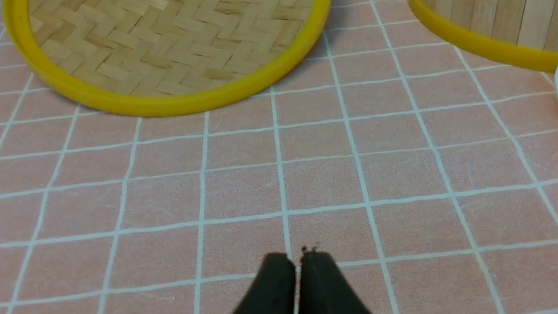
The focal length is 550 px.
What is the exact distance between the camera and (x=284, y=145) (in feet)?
1.172

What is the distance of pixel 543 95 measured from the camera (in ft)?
1.213

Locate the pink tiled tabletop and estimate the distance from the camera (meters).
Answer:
(234, 174), 0.340 meters

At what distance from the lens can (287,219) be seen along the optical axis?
1.018 ft

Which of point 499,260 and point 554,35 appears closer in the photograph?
point 499,260

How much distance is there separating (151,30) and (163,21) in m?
0.014

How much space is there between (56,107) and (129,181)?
0.359ft

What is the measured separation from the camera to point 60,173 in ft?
1.163

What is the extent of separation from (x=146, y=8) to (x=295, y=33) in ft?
0.438

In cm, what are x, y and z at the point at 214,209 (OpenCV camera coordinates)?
(-3.7, 3.0, 32.0)

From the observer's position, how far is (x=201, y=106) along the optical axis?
389mm

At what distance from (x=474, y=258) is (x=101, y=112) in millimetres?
271

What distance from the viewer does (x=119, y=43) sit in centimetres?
43.9

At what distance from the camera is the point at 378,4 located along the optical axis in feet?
1.592

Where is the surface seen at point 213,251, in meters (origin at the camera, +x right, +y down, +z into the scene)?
(-0.035, 0.051, 0.298)

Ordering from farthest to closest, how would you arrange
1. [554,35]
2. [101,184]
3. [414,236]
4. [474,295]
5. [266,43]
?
1. [266,43]
2. [554,35]
3. [101,184]
4. [414,236]
5. [474,295]

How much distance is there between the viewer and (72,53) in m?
0.424

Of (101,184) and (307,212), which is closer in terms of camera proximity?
(307,212)
